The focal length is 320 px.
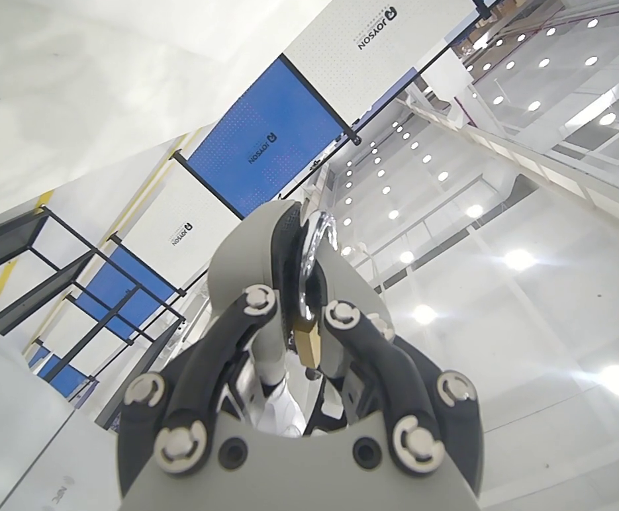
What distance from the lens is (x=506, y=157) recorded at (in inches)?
354.30

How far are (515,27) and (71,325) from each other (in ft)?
47.861

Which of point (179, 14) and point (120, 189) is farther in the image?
point (120, 189)

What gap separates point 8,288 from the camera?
2.851 meters

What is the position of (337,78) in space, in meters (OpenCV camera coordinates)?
(0.254, -1.611, 2.768)

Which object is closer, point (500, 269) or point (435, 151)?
point (500, 269)

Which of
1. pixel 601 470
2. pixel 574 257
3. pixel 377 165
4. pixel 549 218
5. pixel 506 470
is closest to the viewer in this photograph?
pixel 601 470

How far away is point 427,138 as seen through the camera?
1067.8 centimetres

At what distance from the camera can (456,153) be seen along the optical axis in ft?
32.661

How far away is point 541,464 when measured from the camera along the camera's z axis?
6.615 m

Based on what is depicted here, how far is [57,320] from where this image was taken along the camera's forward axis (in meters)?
4.787

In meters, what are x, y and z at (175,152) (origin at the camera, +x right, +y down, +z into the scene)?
(-1.424, -1.087, 3.260)

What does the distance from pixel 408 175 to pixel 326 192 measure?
3229mm

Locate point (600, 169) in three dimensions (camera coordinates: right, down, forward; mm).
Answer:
(6664, -1954, 6815)

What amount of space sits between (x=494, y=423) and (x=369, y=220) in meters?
6.555

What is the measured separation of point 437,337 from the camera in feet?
28.367

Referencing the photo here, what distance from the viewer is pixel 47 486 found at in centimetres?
31.9

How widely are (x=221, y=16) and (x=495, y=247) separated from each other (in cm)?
998.1

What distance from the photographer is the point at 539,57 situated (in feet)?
30.171

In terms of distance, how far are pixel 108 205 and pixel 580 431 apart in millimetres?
9400

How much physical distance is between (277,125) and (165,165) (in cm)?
133.4

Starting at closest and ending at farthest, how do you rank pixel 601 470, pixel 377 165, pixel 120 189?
pixel 120 189
pixel 601 470
pixel 377 165

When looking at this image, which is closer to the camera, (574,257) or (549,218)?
(574,257)
